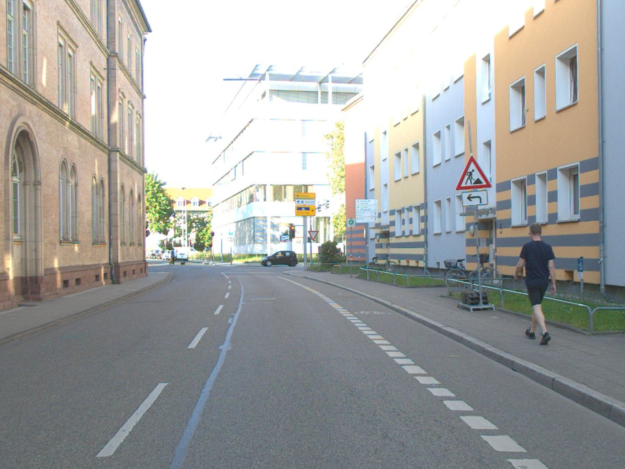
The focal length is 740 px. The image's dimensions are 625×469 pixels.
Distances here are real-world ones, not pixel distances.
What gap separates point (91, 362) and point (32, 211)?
13.1 m

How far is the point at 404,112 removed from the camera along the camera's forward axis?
36.9 meters

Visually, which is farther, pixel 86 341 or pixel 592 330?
pixel 86 341

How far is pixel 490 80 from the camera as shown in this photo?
25470mm

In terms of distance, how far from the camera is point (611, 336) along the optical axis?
11.4 m

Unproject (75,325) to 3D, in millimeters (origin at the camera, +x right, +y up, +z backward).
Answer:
(-5107, -1878, -15802)

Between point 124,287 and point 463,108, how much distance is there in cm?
1521

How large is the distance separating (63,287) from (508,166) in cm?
1499

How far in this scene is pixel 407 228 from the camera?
36.8 meters

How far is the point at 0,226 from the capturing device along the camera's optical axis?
18630mm

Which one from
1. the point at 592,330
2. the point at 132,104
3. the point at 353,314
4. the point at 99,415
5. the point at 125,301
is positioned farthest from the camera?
the point at 132,104

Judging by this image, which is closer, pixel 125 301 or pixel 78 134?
pixel 125 301

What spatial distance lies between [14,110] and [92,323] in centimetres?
706

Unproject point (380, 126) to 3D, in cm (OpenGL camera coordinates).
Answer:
(386, 584, -4193)

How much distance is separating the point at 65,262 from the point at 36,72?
646cm

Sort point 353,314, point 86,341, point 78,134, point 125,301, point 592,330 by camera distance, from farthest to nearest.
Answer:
point 78,134
point 125,301
point 353,314
point 86,341
point 592,330

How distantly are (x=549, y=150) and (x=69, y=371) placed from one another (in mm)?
14710

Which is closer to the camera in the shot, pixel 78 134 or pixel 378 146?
pixel 78 134

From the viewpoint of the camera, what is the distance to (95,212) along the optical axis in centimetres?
3129

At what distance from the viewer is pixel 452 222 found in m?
29.4

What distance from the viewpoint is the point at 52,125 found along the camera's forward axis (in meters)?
23.8

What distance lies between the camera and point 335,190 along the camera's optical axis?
79147 mm

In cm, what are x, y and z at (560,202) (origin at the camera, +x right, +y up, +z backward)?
(650, 79, -1935)
